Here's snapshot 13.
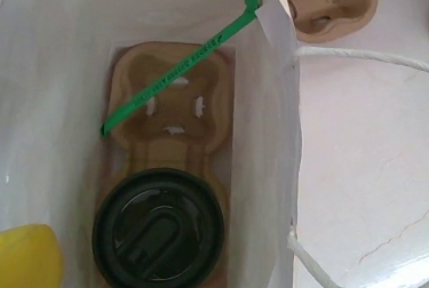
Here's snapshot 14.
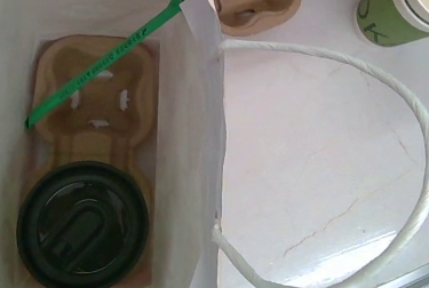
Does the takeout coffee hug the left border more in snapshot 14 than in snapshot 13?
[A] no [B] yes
[B]
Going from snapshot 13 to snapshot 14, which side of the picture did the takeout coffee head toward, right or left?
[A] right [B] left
[B]
